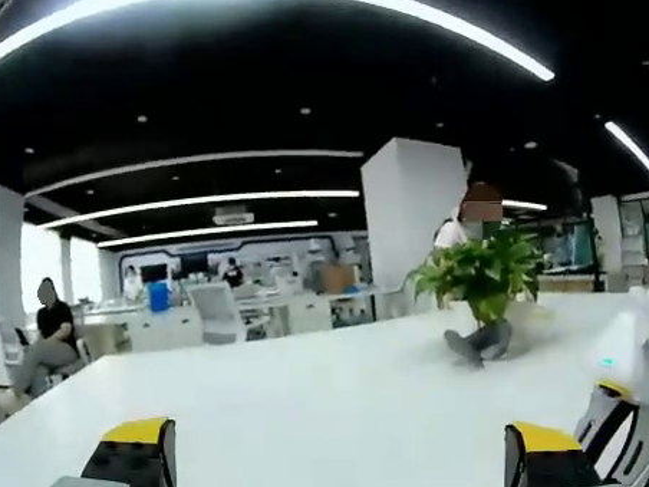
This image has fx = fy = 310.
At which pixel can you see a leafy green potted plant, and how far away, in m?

(x=484, y=289), 0.64 m

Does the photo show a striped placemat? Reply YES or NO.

NO.

